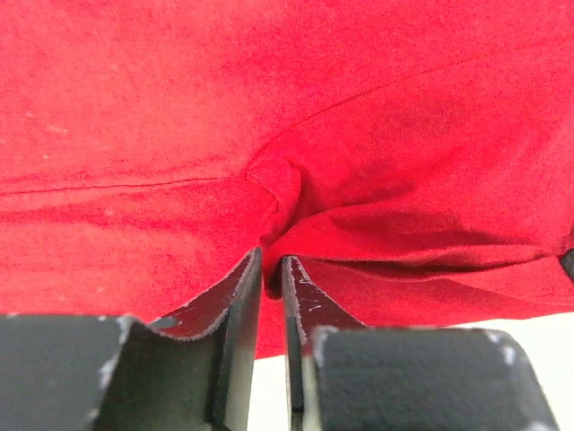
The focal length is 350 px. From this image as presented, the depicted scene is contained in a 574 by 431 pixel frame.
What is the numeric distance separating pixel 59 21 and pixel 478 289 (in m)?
0.26

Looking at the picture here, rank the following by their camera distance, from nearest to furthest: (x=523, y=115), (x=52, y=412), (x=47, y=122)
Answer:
(x=52, y=412), (x=47, y=122), (x=523, y=115)

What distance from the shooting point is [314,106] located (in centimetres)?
17.6

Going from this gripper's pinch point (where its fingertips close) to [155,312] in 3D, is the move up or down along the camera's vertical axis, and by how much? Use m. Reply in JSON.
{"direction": "down", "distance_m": 0.036}

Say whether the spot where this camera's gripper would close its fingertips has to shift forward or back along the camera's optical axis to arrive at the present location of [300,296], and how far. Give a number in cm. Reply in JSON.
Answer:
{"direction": "back", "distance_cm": 5.5}

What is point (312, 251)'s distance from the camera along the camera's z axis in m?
0.17

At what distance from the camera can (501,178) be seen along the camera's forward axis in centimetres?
19.3

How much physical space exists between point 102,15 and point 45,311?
0.513 feet

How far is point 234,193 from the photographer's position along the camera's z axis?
0.18m

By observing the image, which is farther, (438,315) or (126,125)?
(438,315)

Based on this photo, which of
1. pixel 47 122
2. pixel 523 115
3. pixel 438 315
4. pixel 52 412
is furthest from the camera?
pixel 438 315

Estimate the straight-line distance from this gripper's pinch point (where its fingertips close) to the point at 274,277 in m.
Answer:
0.02

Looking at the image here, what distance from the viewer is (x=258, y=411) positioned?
226mm

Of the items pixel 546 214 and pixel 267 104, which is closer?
pixel 267 104

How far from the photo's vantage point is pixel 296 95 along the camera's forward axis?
0.17 metres

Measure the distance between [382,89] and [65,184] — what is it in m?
0.17

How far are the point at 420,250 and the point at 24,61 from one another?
0.21 m

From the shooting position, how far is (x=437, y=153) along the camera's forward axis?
19.0 centimetres

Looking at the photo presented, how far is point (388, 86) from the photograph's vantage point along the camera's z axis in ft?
0.58

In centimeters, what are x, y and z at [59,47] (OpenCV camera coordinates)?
(-10.5, -7.9, 16.1)

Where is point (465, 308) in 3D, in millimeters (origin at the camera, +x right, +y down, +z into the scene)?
(112, 57, 218)

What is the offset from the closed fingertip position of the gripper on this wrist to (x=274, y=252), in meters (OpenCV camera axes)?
(0.001, -0.001, 0.022)

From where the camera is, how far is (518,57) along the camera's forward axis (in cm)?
18.2

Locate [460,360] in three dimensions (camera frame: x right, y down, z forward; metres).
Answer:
(0.016, 0.013, 0.031)

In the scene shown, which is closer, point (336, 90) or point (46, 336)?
point (46, 336)

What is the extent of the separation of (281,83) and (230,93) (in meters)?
0.03

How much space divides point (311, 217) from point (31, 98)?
14.8cm
